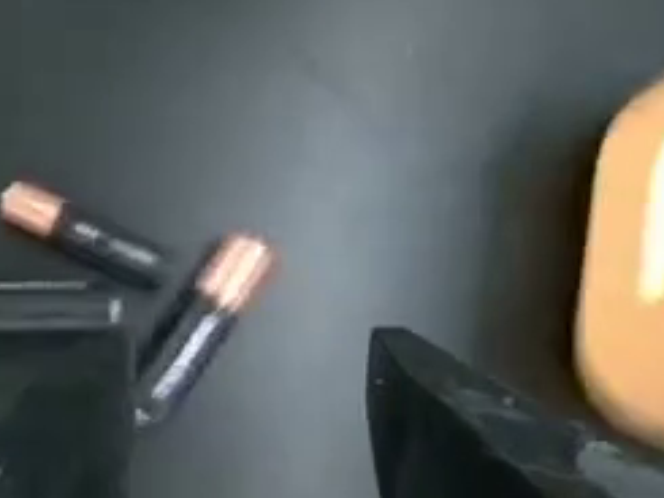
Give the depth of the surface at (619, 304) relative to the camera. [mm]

225 mm

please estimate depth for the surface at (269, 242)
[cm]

21.9 cm

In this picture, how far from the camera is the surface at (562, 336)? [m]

0.243 m

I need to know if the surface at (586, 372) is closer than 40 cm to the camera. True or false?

true

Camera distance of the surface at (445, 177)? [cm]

23.2 cm

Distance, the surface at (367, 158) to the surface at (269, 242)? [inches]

1.3 in

